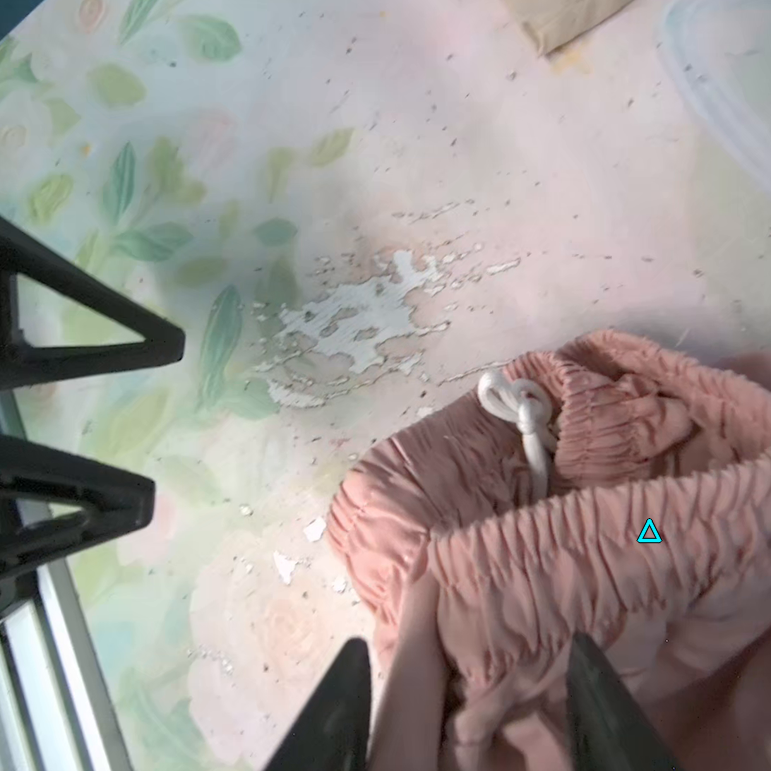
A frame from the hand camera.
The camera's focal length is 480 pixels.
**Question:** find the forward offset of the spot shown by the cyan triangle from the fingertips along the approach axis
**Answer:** ~3.3 centimetres

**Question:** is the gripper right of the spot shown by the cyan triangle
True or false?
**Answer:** False

